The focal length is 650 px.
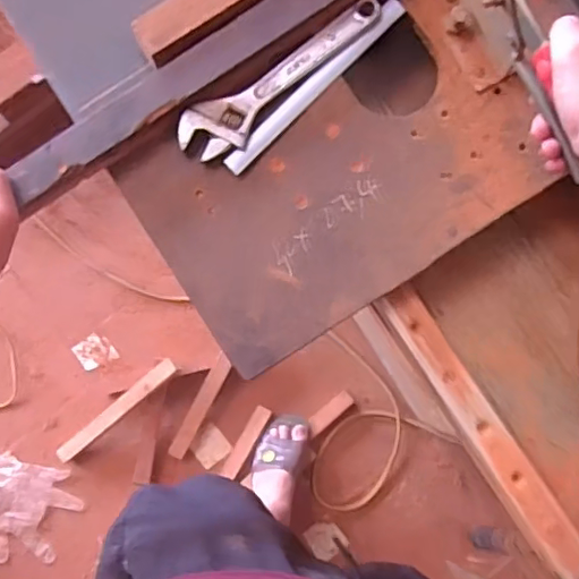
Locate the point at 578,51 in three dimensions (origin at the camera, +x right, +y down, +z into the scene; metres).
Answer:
(0.186, -0.152, 0.442)

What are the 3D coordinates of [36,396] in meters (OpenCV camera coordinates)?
(-0.531, 0.224, 1.339)

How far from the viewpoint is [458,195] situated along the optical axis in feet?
1.787

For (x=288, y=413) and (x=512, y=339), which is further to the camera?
(x=288, y=413)

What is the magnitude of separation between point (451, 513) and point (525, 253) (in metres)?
0.835

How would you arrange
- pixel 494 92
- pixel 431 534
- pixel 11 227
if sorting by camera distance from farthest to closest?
pixel 431 534 > pixel 494 92 > pixel 11 227

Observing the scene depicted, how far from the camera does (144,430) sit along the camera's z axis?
1.304 m

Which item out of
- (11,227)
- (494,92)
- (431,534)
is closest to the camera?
(11,227)

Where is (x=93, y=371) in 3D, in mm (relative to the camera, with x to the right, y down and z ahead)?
(-415, 173, 1358)

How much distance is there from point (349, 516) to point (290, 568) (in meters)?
0.846

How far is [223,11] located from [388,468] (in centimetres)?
102.2

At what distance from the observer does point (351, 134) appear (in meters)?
0.554

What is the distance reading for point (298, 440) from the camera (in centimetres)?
128.4

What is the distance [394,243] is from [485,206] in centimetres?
7.9

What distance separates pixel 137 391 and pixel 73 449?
187mm

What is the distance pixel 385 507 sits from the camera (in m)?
1.315

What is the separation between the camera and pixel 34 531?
4.228ft

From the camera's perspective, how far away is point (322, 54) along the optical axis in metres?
0.556

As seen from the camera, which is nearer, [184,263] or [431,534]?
[184,263]

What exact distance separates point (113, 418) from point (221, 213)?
33.50 inches

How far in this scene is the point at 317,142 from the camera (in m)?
0.552

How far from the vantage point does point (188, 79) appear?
540 mm
